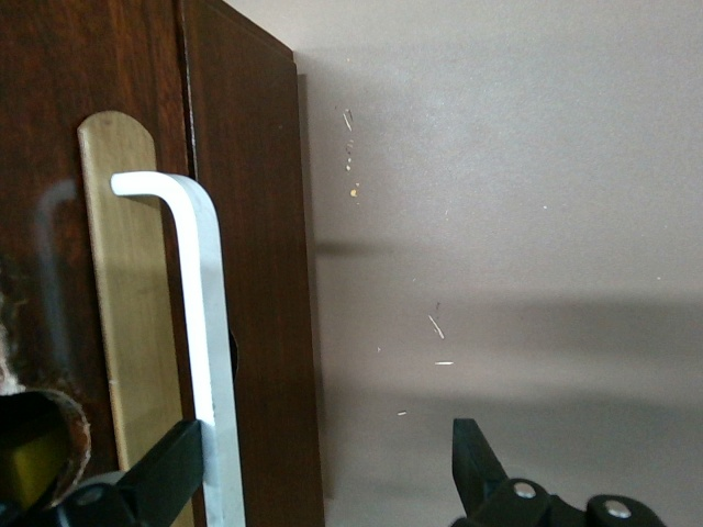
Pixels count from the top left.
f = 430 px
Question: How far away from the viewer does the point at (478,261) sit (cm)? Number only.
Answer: 25.5

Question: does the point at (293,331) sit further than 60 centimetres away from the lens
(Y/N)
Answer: N.

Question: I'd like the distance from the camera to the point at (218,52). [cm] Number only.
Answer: 19.2

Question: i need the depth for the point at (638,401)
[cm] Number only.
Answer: 23.4

